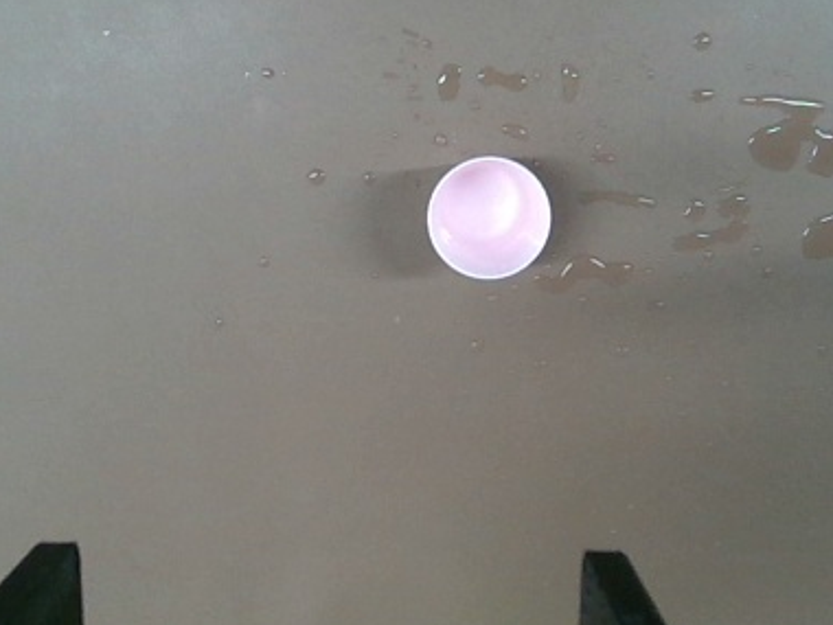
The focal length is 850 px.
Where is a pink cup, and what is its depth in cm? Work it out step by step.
Position in the image: (489, 211)
Edge pixels: (488, 156), (488, 279)
Apparent span = 279 - 156 = 123 px
True span ≈ 8.5 cm
Depth = focal length × true span / apparent span = 850 × 8.5 / 123 = 58.7 cm
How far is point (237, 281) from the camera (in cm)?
63.3
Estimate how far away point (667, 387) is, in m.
0.640
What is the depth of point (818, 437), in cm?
64.4
